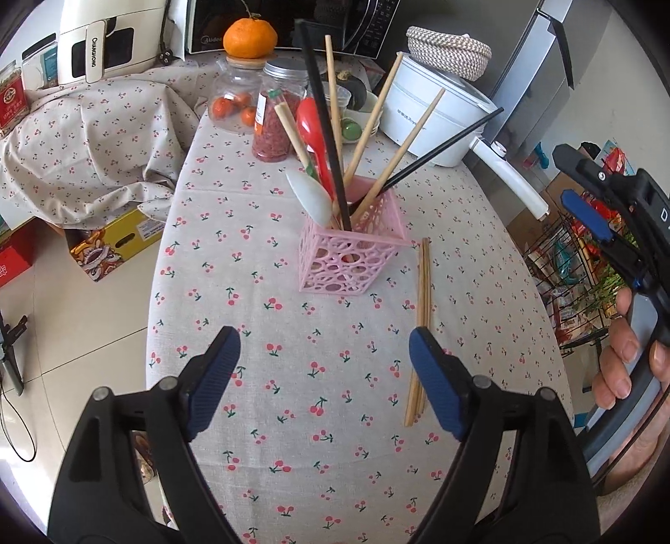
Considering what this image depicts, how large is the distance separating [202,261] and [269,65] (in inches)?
9.39

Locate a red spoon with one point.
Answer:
(314, 129)

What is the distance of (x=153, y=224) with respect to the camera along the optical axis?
1.695ft

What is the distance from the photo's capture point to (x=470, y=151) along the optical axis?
22.24 inches

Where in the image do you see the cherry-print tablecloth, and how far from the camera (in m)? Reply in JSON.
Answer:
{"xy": [292, 376], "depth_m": 0.212}

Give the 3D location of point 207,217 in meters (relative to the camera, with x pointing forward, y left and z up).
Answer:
(0.274, 0.134, 0.052)

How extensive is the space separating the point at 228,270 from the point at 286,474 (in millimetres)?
204

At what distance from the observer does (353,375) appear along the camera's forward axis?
225 millimetres

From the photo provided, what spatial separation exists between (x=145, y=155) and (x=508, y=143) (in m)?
0.982

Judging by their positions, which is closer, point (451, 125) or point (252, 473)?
point (252, 473)

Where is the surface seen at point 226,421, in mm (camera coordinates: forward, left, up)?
(174, 81, -133)

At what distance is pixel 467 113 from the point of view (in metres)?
0.345

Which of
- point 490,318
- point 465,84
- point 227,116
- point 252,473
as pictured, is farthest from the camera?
point 465,84

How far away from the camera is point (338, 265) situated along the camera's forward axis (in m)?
0.221

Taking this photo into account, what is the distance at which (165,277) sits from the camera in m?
0.226

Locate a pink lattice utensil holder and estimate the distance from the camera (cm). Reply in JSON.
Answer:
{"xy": [351, 255], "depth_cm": 21.2}

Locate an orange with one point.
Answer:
(249, 37)

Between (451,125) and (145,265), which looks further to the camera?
(145,265)

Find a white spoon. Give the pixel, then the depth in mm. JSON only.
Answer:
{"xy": [307, 196], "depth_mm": 153}

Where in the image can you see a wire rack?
(574,268)

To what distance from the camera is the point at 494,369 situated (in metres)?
0.260

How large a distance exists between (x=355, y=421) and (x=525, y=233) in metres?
1.220

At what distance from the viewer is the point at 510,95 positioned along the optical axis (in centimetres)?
40.1
